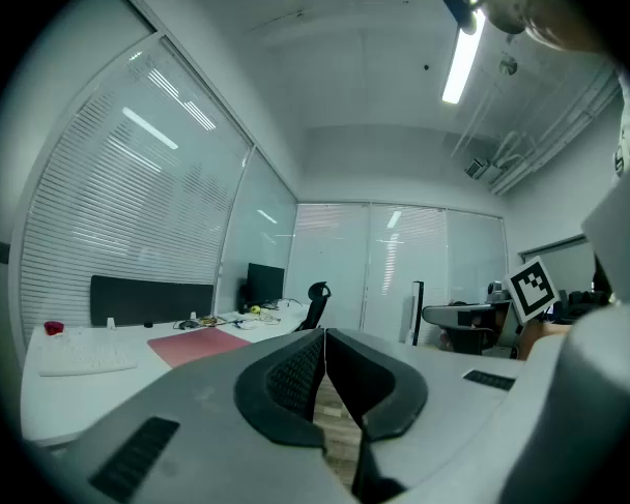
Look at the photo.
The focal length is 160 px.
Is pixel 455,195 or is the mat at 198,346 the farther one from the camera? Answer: pixel 455,195
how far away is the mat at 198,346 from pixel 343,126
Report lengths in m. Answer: 3.47
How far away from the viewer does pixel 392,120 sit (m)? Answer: 2.00
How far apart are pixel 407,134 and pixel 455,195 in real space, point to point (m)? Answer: 1.36
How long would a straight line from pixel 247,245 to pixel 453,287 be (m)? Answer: 2.61
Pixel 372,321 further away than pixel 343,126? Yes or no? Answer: No
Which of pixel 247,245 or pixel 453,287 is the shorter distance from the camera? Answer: pixel 247,245
